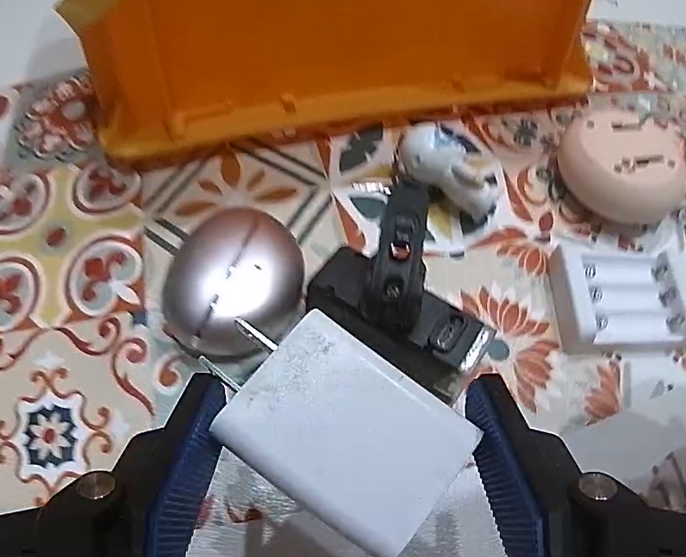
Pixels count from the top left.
depth to pixel (129,151) ... 0.24m
nearest pick (pixel (316,9), pixel (155,165)) ... Pixel (316,9)
camera-to-pixel (367,329) distance ... 0.20m
d(pixel (155,165), pixel (243,501)) ... 0.17m
